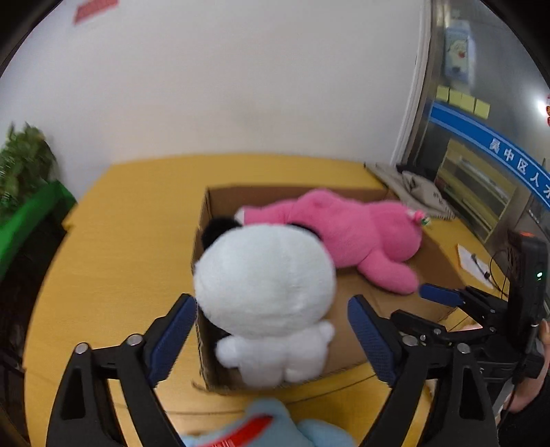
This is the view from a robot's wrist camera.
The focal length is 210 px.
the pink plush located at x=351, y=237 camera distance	300 millimetres
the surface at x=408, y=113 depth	719 millimetres
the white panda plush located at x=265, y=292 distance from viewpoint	173 millimetres
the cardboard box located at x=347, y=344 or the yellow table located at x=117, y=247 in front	the cardboard box
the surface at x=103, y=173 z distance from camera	551 millimetres
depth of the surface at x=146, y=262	316 millimetres
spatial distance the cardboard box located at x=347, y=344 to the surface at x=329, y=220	181 millimetres
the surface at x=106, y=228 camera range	359 millimetres
